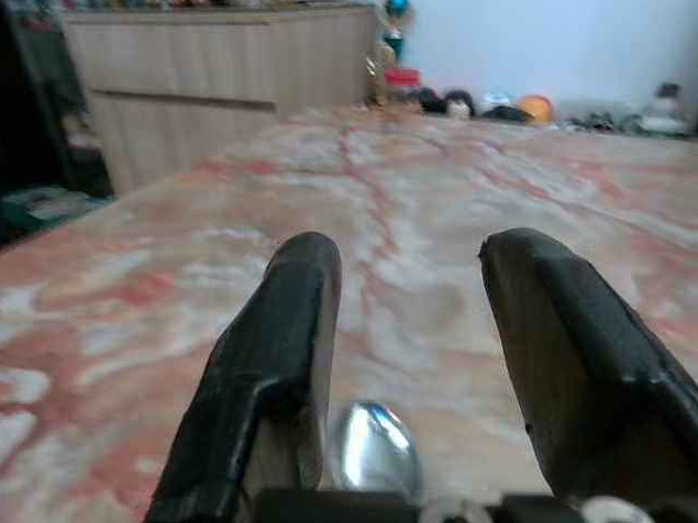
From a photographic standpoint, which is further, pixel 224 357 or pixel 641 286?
pixel 641 286

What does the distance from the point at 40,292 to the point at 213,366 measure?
35.0 centimetres

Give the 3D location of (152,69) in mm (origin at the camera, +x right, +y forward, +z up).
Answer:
(-446, 1001, 435)

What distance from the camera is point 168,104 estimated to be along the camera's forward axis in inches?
40.74

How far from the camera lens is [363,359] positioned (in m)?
0.276

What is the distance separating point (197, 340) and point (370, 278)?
0.453 feet

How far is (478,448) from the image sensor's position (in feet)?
0.723

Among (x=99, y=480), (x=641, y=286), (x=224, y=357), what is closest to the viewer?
(x=224, y=357)

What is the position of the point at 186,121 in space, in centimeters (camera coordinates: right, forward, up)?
(-38.2, 104.2, 32.9)

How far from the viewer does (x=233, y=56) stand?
2.984 feet

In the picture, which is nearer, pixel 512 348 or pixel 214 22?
pixel 512 348

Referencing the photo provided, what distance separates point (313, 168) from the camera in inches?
22.82

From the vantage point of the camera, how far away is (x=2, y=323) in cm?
31.1

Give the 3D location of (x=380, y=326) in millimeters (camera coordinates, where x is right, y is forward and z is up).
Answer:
(22, 303, -45)

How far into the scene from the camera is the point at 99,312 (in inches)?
12.65

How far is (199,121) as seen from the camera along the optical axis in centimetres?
102.7

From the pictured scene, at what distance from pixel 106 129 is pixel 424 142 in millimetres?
890

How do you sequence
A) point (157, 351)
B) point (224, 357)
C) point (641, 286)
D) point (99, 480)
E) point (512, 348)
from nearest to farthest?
point (224, 357) → point (512, 348) → point (99, 480) → point (157, 351) → point (641, 286)

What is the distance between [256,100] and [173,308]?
2.381 feet

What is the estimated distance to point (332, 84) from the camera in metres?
1.118

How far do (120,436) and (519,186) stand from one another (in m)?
0.477

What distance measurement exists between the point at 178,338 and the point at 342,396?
0.399 feet

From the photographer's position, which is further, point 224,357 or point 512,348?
point 512,348
